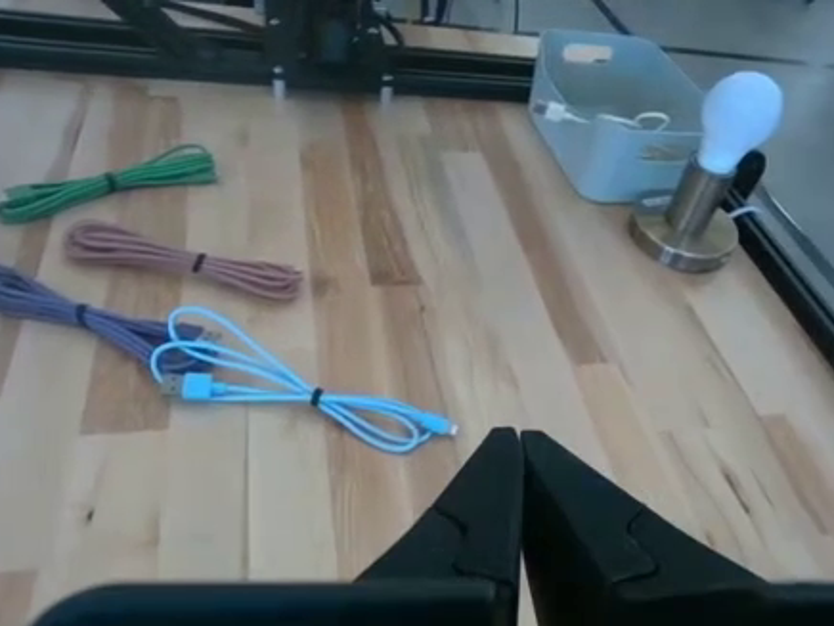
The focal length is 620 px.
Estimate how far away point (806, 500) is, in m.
0.41
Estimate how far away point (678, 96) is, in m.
0.63
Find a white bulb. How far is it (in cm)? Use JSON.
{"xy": [741, 108], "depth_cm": 47.1}
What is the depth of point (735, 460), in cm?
42.0
